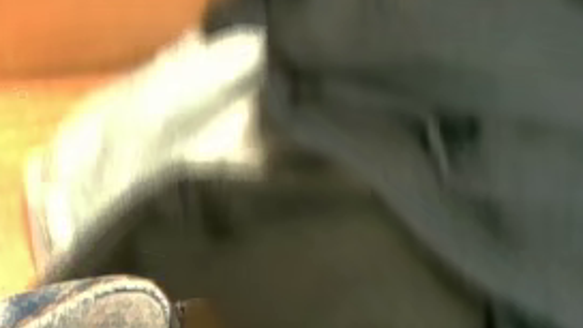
- What's the distance to pixel (157, 144) from the camera position?
- I'd estimate 27.5 centimetres.
- In three-dimensional space, how far apart are pixel (118, 13) and pixel (106, 33)?
- 1.4 centimetres
- What is the depth value of pixel (24, 234)?
- The depth is 28.3 centimetres.
- Under 59 centimetres from the camera, pixel (311, 71)?
- Yes.
- Compute the depth of pixel (106, 33) in camera coordinates.
- Somewhere near 30.4 centimetres.
- Is pixel (118, 13) more than 22 centimetres from where the picture was taken?
- Yes.
